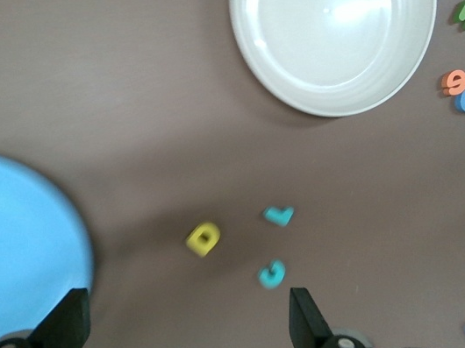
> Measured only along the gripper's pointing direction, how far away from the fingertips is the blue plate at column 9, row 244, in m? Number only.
0.124
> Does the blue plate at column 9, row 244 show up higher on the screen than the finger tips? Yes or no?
Yes
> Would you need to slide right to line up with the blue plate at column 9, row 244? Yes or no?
No
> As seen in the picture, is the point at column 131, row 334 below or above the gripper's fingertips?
Below
